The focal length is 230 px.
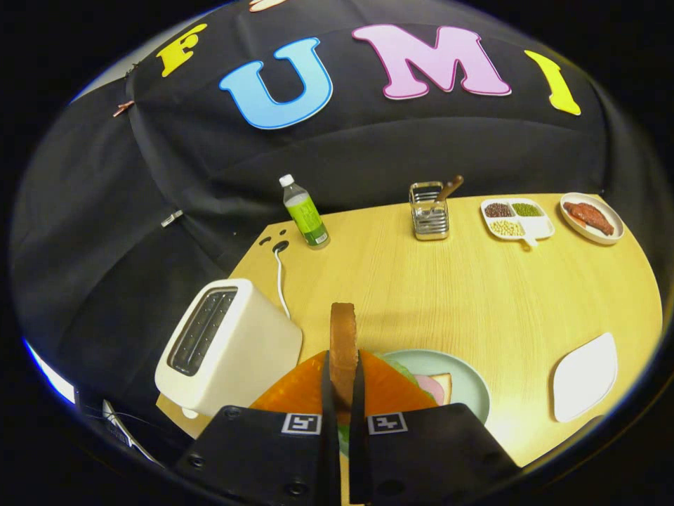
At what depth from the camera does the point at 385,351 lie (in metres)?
0.308

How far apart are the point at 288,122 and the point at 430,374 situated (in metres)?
0.745

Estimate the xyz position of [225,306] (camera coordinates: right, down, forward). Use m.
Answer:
(-0.143, 0.076, 0.263)

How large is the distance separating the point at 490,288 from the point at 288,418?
1.240ft

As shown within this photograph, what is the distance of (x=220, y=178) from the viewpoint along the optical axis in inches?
29.81

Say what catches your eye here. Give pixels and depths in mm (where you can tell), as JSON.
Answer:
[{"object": "table", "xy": [474, 295], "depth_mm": 325}, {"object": "bottle", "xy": [305, 212], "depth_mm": 540}, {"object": "toaster", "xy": [228, 348], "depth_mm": 205}, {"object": "plate", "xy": [463, 376], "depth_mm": 214}, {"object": "bread slice", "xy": [343, 337], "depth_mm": 134}, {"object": "empty tray", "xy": [585, 377]}]

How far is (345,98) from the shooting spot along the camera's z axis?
48.4 centimetres

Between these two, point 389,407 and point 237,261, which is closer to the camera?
point 389,407

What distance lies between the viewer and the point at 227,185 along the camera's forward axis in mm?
778

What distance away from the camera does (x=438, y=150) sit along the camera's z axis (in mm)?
535

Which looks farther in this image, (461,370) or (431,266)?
(431,266)

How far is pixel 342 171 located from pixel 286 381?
66.5 cm

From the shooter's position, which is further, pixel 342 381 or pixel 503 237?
pixel 503 237

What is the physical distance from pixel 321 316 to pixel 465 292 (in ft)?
0.857

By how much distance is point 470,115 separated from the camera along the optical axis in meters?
0.427

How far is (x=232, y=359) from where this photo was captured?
20.4 cm

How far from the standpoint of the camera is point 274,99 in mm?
507

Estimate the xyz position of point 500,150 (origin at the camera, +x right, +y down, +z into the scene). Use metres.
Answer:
(0.459, -0.343, 0.468)
